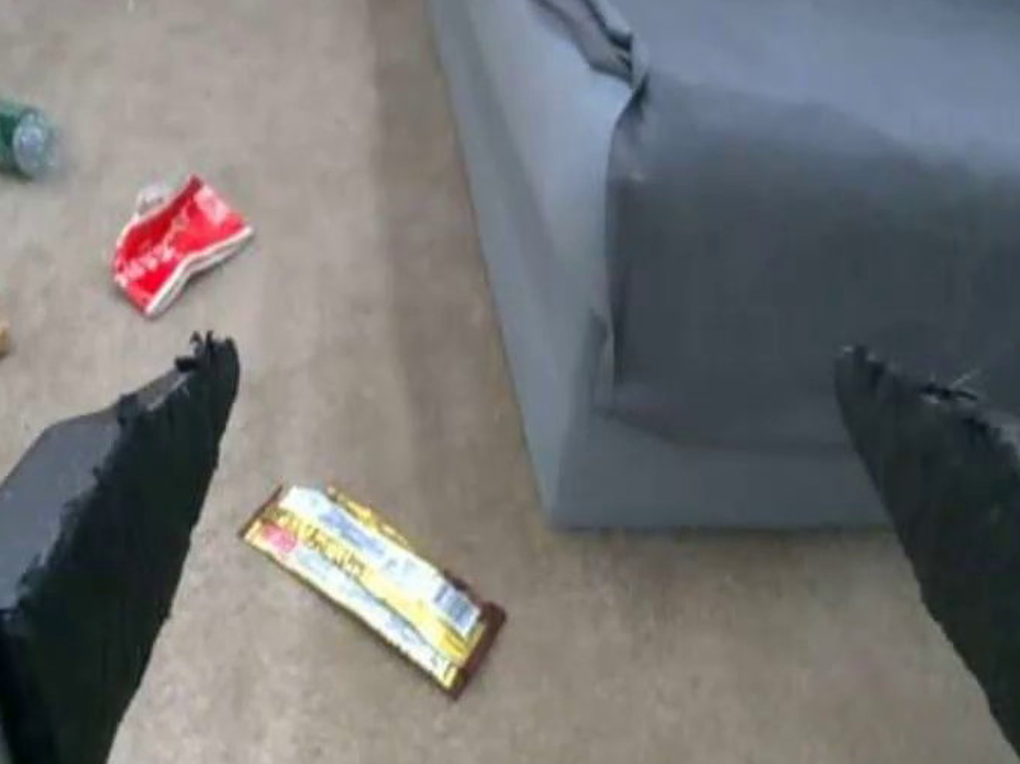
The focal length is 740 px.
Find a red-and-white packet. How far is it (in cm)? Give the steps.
Location: (185, 232)
Endpoints: (116, 280), (220, 197)
Size in the image = sqrt((220 - 116)^2 + (280 - 197)^2) = 133 px
Actual size ≈ 14.7 cm
Depth = focal length * actual size / size in the image = 740 * 14.7 / 133 = 81.8 cm
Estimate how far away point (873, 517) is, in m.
0.669
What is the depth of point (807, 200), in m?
0.458
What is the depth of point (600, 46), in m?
0.511
